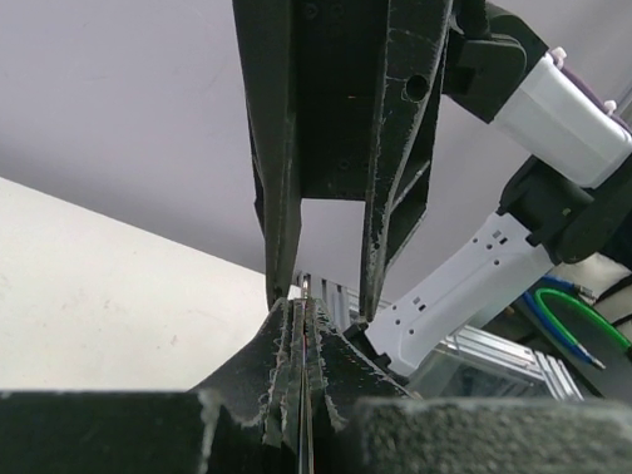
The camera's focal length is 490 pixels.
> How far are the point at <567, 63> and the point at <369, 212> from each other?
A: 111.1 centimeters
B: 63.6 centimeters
B
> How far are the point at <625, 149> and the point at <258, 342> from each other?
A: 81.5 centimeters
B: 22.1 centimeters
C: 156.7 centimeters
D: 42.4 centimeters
D
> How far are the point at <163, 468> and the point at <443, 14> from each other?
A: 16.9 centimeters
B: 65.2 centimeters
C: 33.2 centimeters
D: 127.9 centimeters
A
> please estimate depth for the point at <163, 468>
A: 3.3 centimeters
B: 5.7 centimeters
A
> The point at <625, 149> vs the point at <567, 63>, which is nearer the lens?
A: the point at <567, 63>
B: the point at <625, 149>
B
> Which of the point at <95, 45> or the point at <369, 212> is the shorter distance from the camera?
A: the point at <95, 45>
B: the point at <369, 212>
B
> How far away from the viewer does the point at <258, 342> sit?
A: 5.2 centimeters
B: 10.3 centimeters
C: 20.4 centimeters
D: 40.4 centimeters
B
